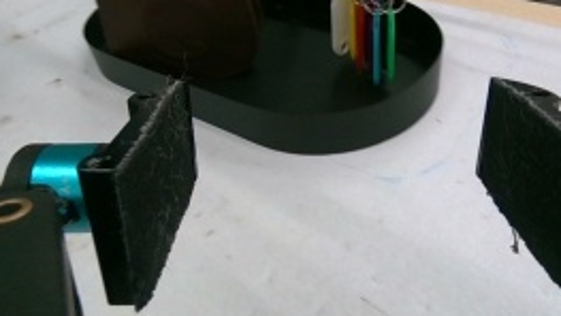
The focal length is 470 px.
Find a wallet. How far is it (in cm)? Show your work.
Location: (180, 9)
Edge pixels: (101, 19), (261, 19)
Size in the image = 261 - 101 = 160 px
Real size ≈ 11.1 cm
Depth = focal length × real size / size in the image = 470 × 11.1 / 160 = 32.6 cm
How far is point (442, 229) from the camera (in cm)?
21.9
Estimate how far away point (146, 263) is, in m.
0.08
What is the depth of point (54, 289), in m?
0.06
